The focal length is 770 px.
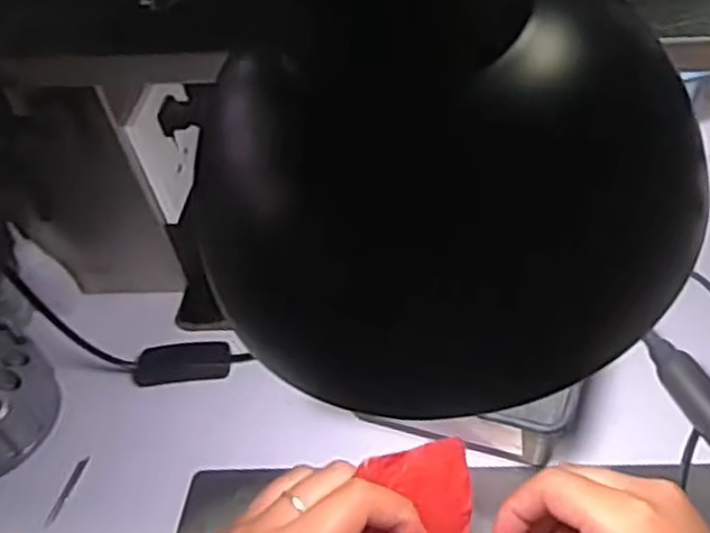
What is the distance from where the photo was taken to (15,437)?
1.743ft

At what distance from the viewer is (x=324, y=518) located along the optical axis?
0.351 metres

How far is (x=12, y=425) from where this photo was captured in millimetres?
527

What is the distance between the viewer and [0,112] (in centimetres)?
45.0

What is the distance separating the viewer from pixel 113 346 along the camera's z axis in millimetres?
657

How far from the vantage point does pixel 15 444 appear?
0.534 meters

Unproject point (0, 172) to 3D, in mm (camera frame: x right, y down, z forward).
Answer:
(-189, -53, 468)

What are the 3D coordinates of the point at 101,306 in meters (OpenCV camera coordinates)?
(-0.188, 0.030, 0.646)

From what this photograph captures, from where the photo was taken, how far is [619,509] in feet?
1.087

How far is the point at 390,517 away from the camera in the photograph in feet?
1.197

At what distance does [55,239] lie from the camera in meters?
0.607

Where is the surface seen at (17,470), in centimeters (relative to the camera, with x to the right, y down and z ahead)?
(-20.6, 12.9, 53.9)
